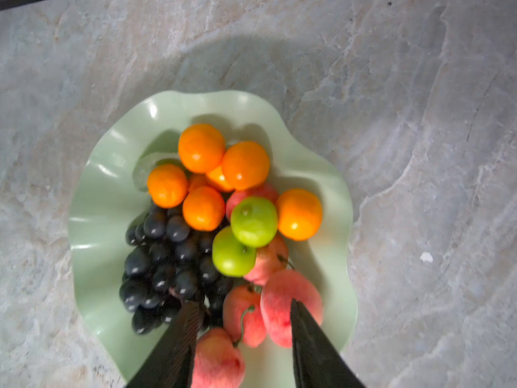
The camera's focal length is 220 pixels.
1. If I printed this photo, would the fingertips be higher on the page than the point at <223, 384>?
Yes.
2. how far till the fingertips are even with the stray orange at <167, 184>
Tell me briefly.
9.0 centimeters or so.
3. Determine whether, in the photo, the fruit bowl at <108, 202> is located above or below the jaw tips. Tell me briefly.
In the photo, the fruit bowl at <108, 202> is above the jaw tips.
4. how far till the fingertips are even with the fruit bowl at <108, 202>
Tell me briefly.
10.8 centimeters or so.
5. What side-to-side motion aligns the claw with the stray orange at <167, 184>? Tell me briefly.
Should be 5.4 centimeters left.
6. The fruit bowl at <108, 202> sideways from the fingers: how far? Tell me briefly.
11.4 centimeters left.
